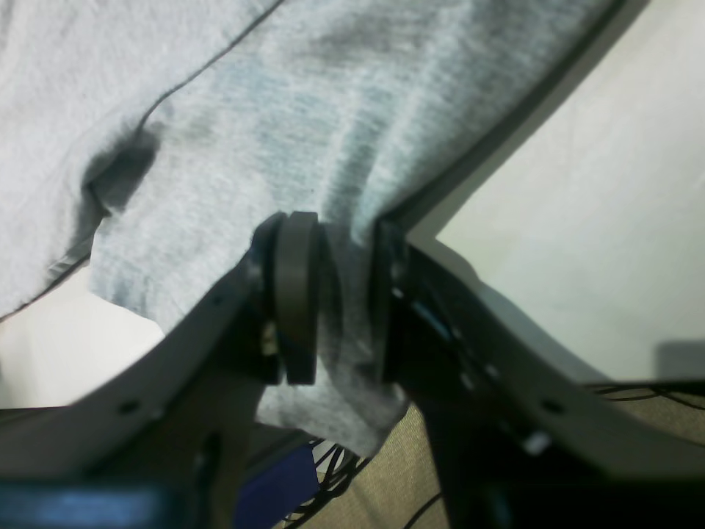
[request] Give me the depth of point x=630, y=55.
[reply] 7.7 centimeters
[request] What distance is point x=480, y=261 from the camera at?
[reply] 9.7 centimeters
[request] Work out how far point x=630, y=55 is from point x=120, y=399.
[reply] 10.8 centimeters
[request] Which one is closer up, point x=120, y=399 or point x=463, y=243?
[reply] point x=120, y=399
